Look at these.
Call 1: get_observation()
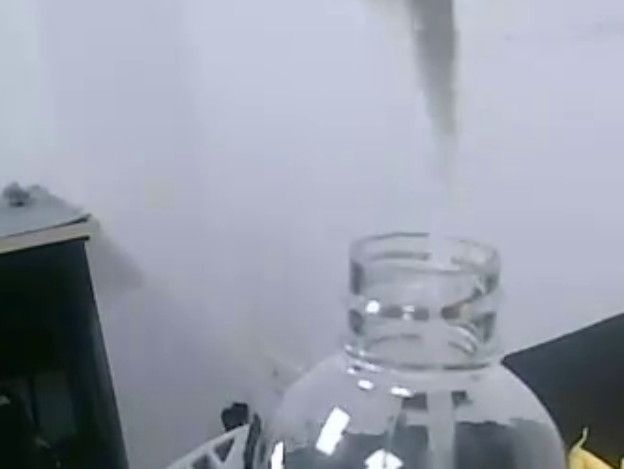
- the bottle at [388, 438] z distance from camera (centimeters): 10
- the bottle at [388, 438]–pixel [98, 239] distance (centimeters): 154
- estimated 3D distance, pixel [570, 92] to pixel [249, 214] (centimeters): 64
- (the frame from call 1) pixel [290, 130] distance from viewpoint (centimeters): 121
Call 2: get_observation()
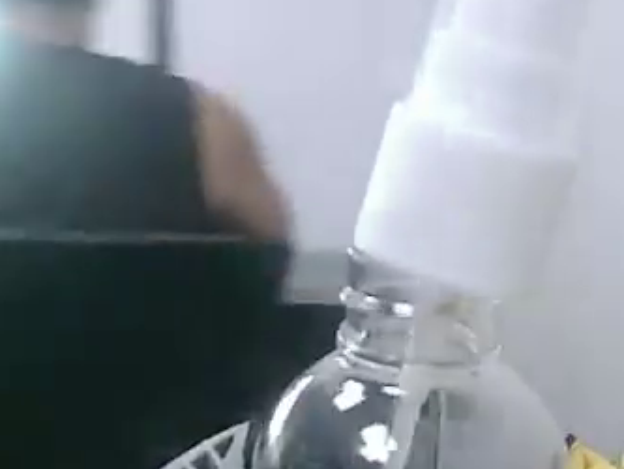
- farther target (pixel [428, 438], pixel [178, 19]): pixel [178, 19]
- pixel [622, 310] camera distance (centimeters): 127
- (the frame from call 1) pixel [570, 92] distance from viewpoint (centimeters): 81
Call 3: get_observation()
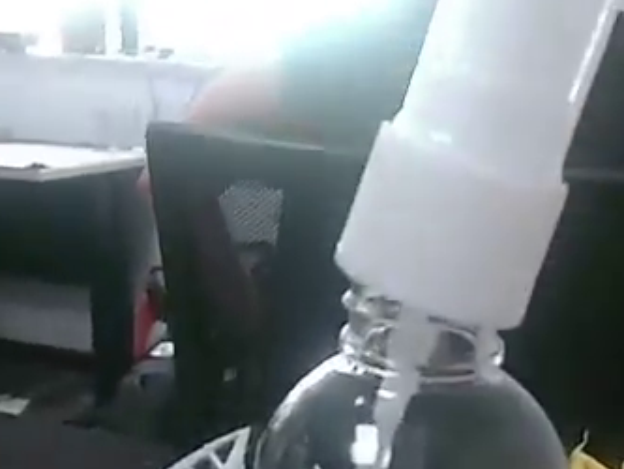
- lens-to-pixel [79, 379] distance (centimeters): 221
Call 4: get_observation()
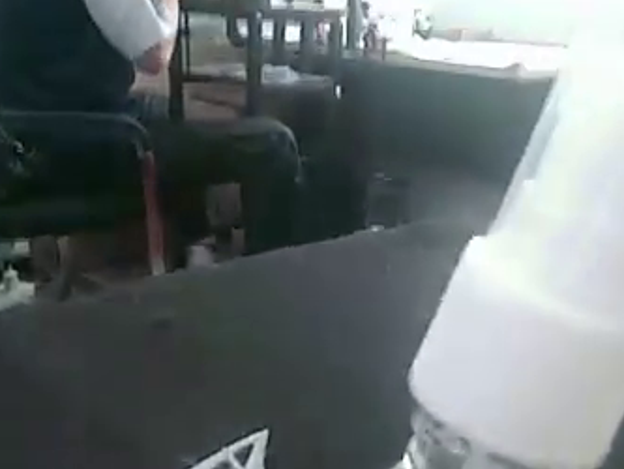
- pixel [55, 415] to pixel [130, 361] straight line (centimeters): 6
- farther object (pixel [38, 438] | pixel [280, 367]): pixel [280, 367]
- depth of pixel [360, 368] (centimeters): 41
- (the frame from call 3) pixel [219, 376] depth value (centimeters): 73
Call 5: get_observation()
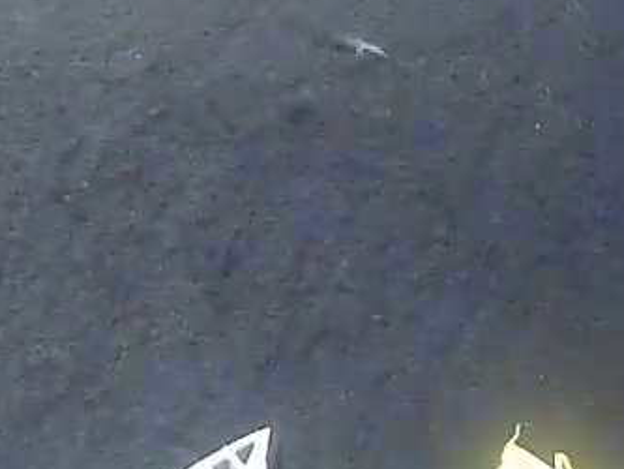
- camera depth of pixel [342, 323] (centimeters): 22
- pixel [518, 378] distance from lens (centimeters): 20
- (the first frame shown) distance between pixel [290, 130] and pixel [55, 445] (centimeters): 75
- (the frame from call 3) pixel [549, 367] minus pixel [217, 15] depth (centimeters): -164
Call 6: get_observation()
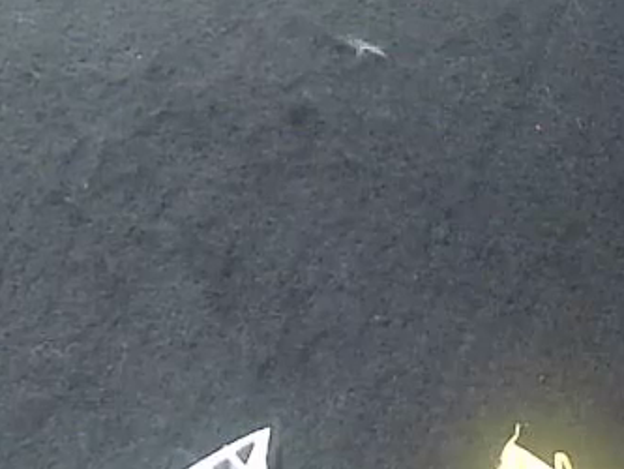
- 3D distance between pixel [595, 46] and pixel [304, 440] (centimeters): 16
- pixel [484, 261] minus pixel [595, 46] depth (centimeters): -5
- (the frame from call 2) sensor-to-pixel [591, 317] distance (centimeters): 135
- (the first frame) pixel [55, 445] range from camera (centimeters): 154
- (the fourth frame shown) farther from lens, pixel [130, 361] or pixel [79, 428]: pixel [130, 361]
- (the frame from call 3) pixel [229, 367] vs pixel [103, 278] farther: pixel [103, 278]
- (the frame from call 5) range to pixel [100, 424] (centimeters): 20
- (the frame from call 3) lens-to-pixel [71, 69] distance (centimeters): 244
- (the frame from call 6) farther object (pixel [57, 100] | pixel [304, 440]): pixel [57, 100]
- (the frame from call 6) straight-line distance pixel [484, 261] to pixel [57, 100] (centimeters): 14
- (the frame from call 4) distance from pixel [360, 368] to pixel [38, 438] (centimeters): 15
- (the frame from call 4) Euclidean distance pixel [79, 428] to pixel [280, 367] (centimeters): 10
